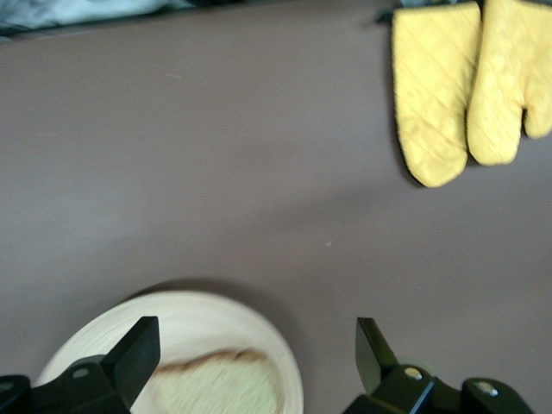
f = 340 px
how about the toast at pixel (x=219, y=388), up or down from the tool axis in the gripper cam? Shift down.
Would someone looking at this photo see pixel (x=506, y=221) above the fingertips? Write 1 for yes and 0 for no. 1.
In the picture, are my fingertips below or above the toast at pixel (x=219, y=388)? In the picture, the fingertips are above the toast at pixel (x=219, y=388).
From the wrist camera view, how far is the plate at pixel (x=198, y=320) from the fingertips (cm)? The fingertips are 24.7 cm from the plate at pixel (x=198, y=320).
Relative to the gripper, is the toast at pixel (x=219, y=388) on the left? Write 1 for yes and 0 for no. 1
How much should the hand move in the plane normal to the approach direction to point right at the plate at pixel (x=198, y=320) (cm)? In the gripper's own frame, pointing the fingers straight at the plate at pixel (x=198, y=320) calls for a shift of 8.3 cm to the left and 8.5 cm down.
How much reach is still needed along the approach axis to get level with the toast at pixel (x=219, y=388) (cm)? Looks like 21.2 cm.
